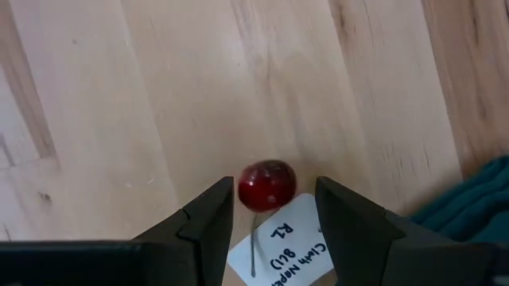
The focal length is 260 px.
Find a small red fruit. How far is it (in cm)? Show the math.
Location: (267, 183)
Edges: (238, 185), (296, 185)
Apparent span = 296 - 238 = 58 px
Actual span ≈ 2.3 cm
Distance = focal length × actual span / apparent span = 260 × 2.3 / 58 = 10.3 cm
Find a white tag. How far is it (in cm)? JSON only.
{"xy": [292, 257], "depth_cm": 11.8}
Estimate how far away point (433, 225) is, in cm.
11.5
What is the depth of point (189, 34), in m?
0.115
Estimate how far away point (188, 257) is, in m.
0.053
